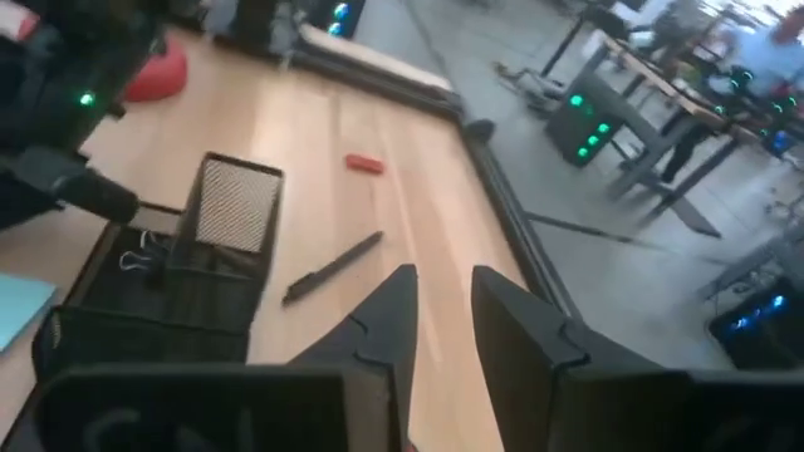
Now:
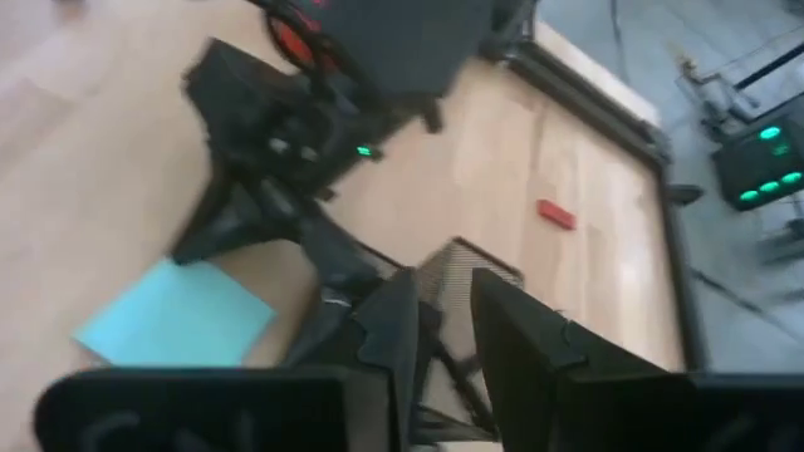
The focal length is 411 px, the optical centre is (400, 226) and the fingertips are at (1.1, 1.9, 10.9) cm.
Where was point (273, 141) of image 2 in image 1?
out of view
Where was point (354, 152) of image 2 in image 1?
[78, 105]
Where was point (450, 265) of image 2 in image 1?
[207, 179]
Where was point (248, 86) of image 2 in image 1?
out of view
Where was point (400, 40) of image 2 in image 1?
out of view
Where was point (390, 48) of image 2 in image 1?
out of view
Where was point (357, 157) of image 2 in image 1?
[88, 113]
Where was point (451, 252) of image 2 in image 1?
[207, 169]
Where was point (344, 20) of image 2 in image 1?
out of view
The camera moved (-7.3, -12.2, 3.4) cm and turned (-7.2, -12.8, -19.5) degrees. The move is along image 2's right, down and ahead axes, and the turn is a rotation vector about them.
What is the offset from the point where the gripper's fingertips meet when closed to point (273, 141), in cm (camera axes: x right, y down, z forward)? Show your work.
Same point in image 1: out of view, so can't triangulate
Estimated depth: about 21.1 cm
Right of the camera = (x - centre x) * depth / focal length = (273 - 400) * 21.1 / 411 = -6.5 cm
Down from the camera = (y - centre y) * depth / focal length = (141 - 226) * 21.1 / 411 = -4.4 cm
Offset = (right, down, depth) - fingertips = (-6.5, -4.4, 21.1) - (1.1, 1.9, 10.9) = (-7.6, -6.3, 10.2) cm
Between the fingers? no
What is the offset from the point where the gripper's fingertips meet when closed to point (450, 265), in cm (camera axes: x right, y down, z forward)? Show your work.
Same point in image 1: (207, 179)
Lens distortion: small
Corrected for the turn = (207, 179) rotated by (7.2, 12.8, 19.5) degrees = (338, 87)
Disparity in y = 87 - 265 = -178 px
Pixels from centre = 87 - 226 = -139 px
Depth = (focal length * move down - pixels from centre * move ahead) / disparity = (411 * (-12.2) - (-139) * 3.4) / (-178) = (-5014.2 - (-472.6)) / (-178) = -4541.6 / (-178) = 25.5 cm
Right of the camera = (x - centre x) * depth / focal length = (450 - 400) * 25.5 / 411 = 3.1 cm
Down from the camera = (y - centre y) * depth / focal length = (265 - 226) * 25.5 / 411 = 2.4 cm
Offset = (right, down, depth) - fingertips = (3.1, 2.4, 25.5) - (1.1, 1.9, 10.9) = (2.0, 0.5, 14.6) cm
Between the fingers? no
